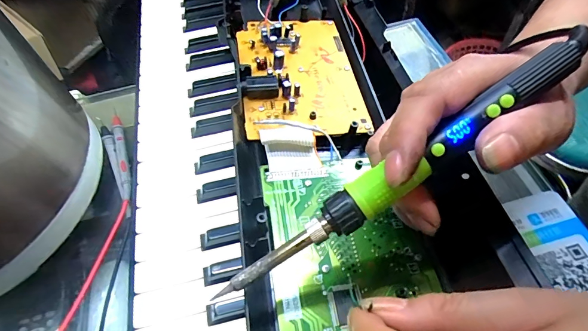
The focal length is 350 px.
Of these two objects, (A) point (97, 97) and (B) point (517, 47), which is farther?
(A) point (97, 97)

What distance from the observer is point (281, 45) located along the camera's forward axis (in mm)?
352

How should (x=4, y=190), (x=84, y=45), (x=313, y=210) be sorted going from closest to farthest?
(x=313, y=210) < (x=4, y=190) < (x=84, y=45)

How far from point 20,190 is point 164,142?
0.811ft

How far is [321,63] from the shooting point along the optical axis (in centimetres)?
34.5

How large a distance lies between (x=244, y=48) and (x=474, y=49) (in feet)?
4.245

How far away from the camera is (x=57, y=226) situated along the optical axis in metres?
0.322

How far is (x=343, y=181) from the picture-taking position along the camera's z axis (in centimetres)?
26.6

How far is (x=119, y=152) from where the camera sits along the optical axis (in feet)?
1.241

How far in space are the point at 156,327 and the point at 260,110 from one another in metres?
0.274

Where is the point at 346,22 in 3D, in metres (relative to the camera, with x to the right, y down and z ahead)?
(0.057, -0.157, 0.388)

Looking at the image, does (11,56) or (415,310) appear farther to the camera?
(11,56)

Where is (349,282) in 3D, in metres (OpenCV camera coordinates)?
(0.035, 0.074, 0.222)

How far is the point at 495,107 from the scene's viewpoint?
171 millimetres

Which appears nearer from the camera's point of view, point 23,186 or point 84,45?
point 23,186

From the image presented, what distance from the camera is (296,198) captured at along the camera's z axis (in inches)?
10.02

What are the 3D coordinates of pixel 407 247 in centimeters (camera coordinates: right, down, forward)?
(7.7, 5.6, 23.9)

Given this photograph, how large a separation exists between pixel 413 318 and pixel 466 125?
0.314 ft

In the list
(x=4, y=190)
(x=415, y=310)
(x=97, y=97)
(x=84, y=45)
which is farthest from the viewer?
(x=84, y=45)

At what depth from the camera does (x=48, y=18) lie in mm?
908

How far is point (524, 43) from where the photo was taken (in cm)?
24.9

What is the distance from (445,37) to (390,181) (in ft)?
5.746

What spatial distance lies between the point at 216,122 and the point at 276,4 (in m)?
0.151
